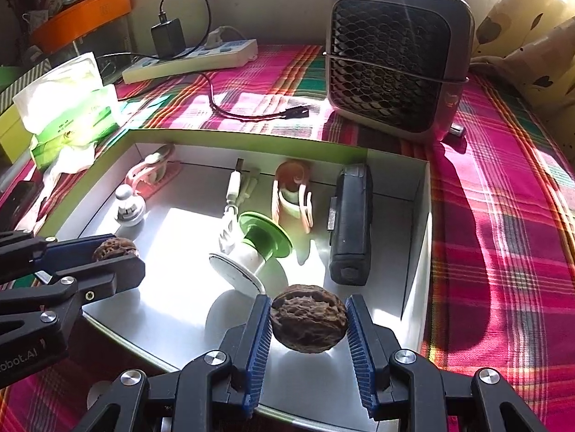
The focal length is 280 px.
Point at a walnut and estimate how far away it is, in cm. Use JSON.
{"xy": [307, 317], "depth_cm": 10.5}
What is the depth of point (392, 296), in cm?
14.2
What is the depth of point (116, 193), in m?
0.158
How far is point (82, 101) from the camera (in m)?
0.254
